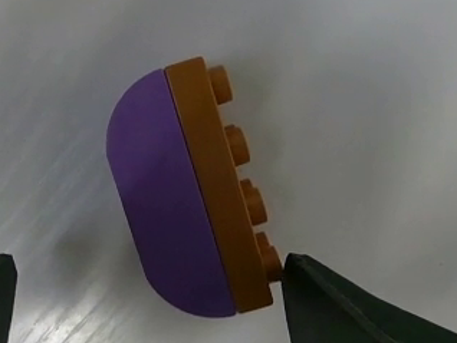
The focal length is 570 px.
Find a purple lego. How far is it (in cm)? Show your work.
Location: (148, 149)
Endpoints: (128, 89), (196, 315)
Span in pixels = √((196 − 128)² + (315 − 89)²) = 236 px
Real span ≈ 5.8 cm
Depth = focal length × real span / span in pixels = 570 × 5.8 / 236 = 14.0 cm
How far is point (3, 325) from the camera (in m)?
0.142
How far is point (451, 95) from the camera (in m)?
0.158
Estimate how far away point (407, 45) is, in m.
0.156
